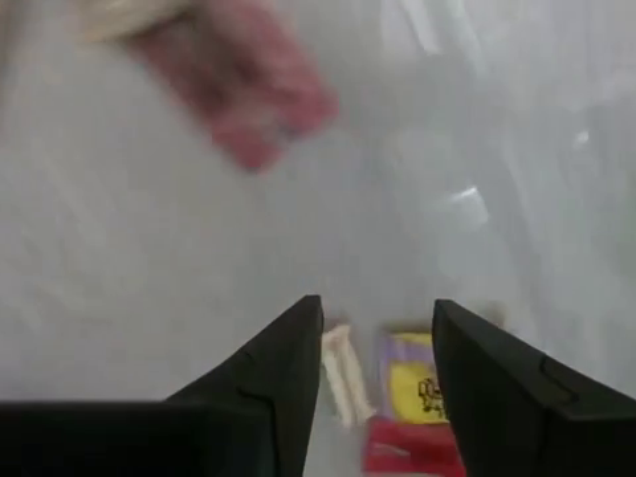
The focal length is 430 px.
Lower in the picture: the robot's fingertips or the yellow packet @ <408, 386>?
the yellow packet @ <408, 386>
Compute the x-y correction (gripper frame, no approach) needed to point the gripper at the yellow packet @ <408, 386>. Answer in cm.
right: 3.0 cm, down: 11.8 cm
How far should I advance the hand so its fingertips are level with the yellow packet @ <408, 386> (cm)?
11.7 cm
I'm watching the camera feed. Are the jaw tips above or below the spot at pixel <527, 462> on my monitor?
above
